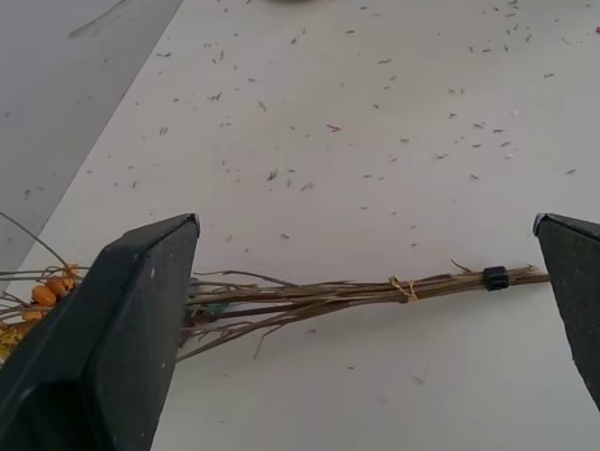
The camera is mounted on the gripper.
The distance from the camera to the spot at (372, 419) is 20.4 centimetres.
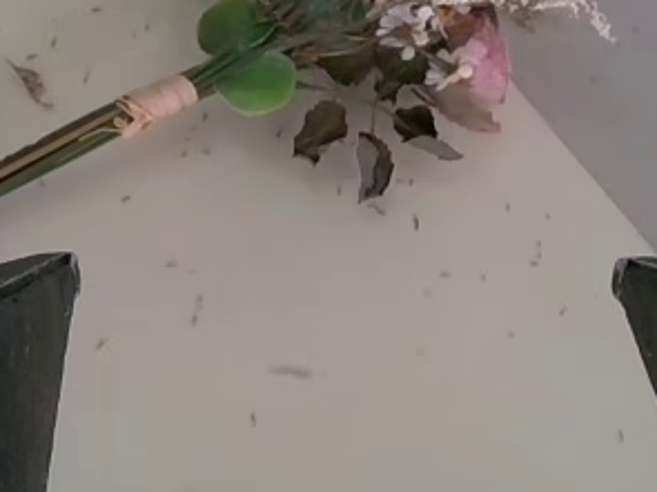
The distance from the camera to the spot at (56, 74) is 28.5 centimetres.
